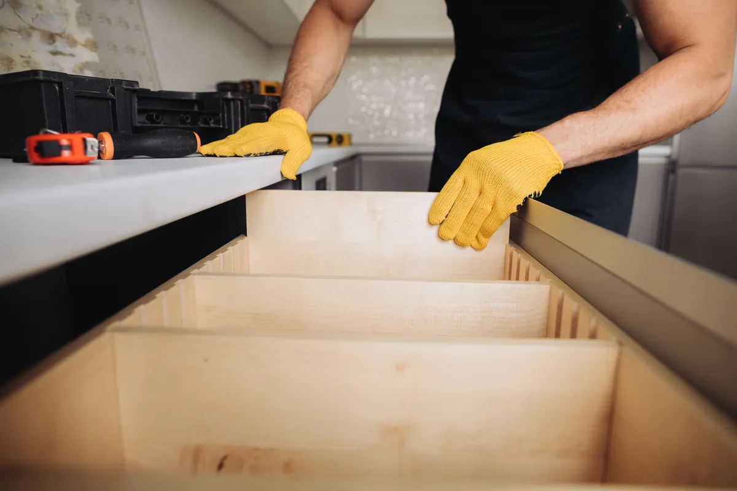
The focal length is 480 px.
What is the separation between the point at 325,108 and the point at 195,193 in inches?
106

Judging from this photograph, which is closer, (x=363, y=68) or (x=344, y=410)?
(x=344, y=410)

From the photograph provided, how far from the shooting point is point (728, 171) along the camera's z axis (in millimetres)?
2283

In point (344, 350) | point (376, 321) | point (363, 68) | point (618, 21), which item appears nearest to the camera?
point (344, 350)

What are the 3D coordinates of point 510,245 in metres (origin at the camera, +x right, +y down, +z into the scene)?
(0.27, 0.00, 0.90)

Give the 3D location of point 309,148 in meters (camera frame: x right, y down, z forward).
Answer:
(-0.13, -0.21, 1.03)

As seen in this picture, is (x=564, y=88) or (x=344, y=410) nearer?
(x=344, y=410)

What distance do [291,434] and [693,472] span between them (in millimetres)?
334

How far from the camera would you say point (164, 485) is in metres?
0.26

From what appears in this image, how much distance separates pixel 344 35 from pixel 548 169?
2.83 feet

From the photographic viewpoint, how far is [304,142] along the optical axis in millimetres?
1023

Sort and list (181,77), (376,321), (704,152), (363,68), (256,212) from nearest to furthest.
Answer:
(376,321), (256,212), (181,77), (704,152), (363,68)

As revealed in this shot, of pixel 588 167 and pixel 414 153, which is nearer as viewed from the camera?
pixel 588 167

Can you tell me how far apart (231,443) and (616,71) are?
126cm

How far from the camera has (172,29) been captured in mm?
1704

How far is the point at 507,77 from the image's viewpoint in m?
1.33

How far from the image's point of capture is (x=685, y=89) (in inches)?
35.2

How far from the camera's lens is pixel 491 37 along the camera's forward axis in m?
1.30

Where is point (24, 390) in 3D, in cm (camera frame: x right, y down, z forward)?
(-25, 11, 35)

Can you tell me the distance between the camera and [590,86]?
128 centimetres

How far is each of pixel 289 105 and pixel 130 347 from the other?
0.93 m

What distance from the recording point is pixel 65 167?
50cm

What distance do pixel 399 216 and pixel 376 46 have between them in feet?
7.90
